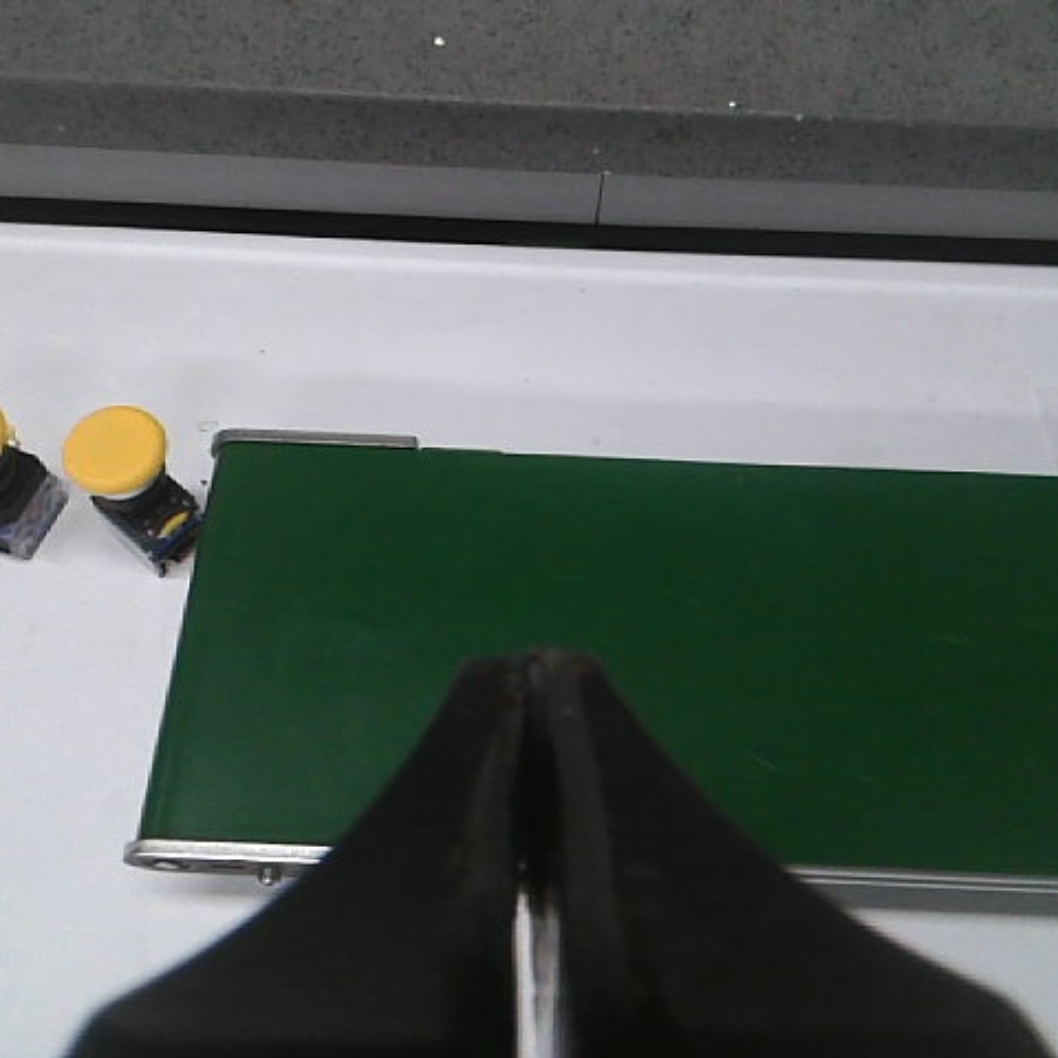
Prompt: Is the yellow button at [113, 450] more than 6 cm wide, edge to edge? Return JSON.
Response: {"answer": false}

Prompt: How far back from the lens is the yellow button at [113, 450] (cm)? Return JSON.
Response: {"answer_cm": 40.5}

